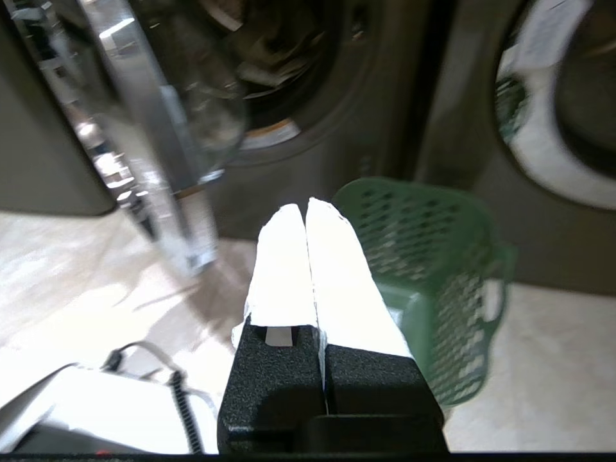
For this image, is the basket at 428,270 less than 400 mm away from the camera?
Answer: No
Depth estimate for the surface at 536,415, please. In mm, please.
Answer: 829 mm
Judge whether the surface at 108,312 lies more than 600 mm away from the camera.
Answer: Yes
Is the surface at 138,395 nearer the camera than the surface at 77,203, or is it the reverse?
Answer: The surface at 138,395
